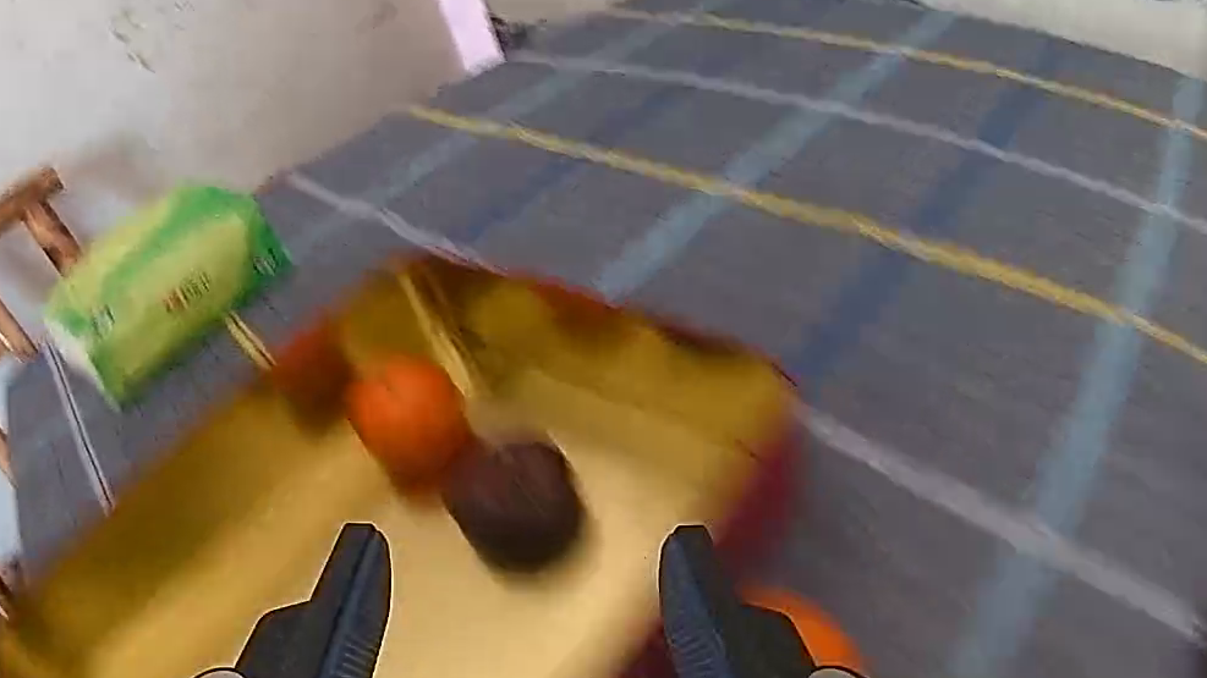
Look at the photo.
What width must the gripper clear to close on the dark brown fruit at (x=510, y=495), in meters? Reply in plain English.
The dark brown fruit at (x=510, y=495) has a width of 0.039 m.
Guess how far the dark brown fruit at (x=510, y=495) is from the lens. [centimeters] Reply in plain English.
From the lens, the dark brown fruit at (x=510, y=495) is about 23.0 cm away.
